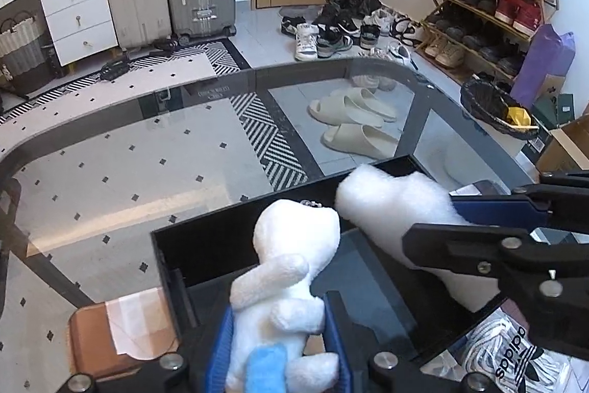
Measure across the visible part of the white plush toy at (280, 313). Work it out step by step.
True size ≈ 3.2 cm
Edge pixels: (233, 311), (323, 315)
Size in pixels = √((323 − 233)² + (315 − 311)²) = 90 px
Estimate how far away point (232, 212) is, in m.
0.17
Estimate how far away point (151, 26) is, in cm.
128.4
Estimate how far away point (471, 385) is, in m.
0.06
